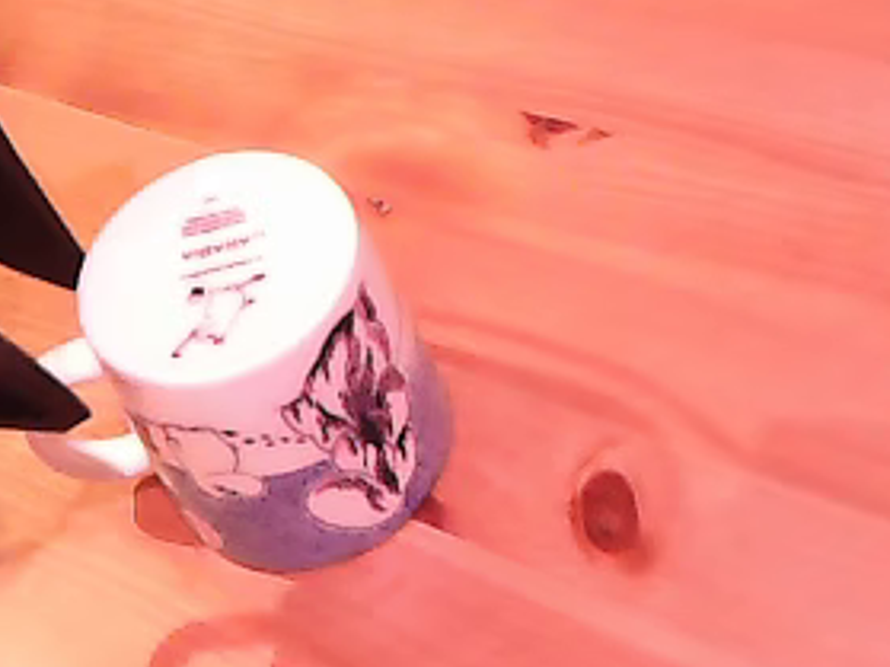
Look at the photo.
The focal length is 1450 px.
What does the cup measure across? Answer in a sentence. The estimated width of the cup is 10.8 centimetres.
